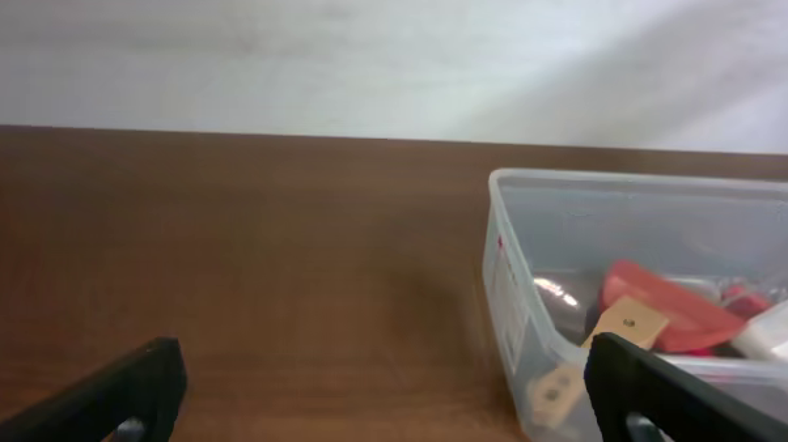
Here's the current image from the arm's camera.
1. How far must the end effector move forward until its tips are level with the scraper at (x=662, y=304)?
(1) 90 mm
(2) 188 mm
2
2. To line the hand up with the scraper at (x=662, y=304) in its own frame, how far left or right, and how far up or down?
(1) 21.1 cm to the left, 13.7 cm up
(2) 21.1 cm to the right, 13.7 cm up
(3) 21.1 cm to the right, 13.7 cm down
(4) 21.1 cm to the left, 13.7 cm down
3
